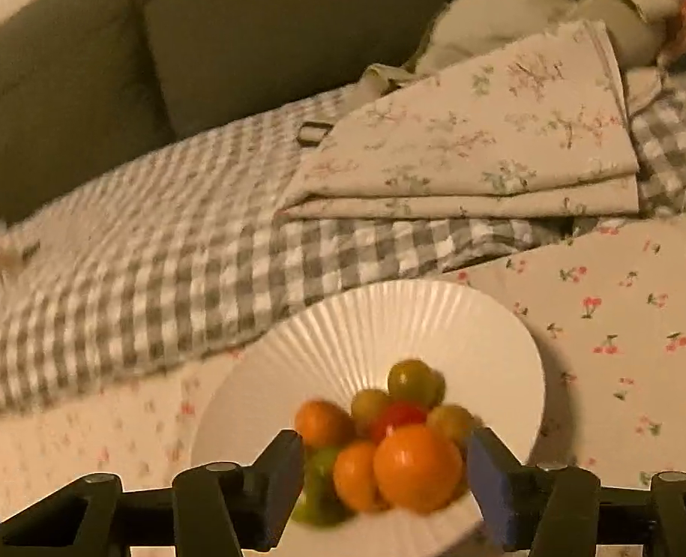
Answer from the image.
The point at <280, 211> is less than 0.7 m from camera, true?
Yes
Compute the depth of the point at <365, 319> in camera coordinates.
I'd say 0.382 m.
how far apart the point at <167, 196> and the point at <363, 300>
0.411 m or so.
For this image, is the camera closer to the point at <546, 539> or not, when compared with the point at <363, 300>?
Yes
From the camera's point of view, is the point at <167, 196> more than 0.3 m away?
Yes
how far between the point at <280, 211> and the point at <365, 319>
My estimate is 0.150 m.
Which one is more in the foreground, the point at <673, 16> or the point at <621, 295>?
Going with the point at <621, 295>.
